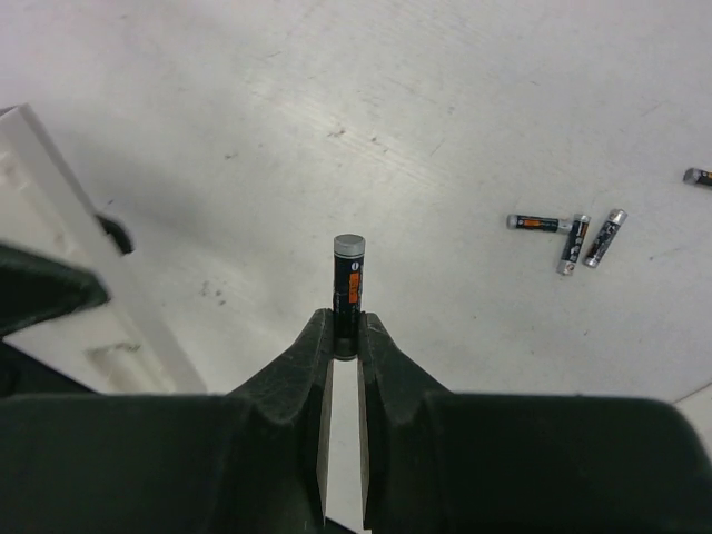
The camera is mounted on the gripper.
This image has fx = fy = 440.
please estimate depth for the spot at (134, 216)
0.330 m
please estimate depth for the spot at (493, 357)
0.320 m
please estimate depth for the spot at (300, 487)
0.061 m
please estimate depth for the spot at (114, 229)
0.172 m
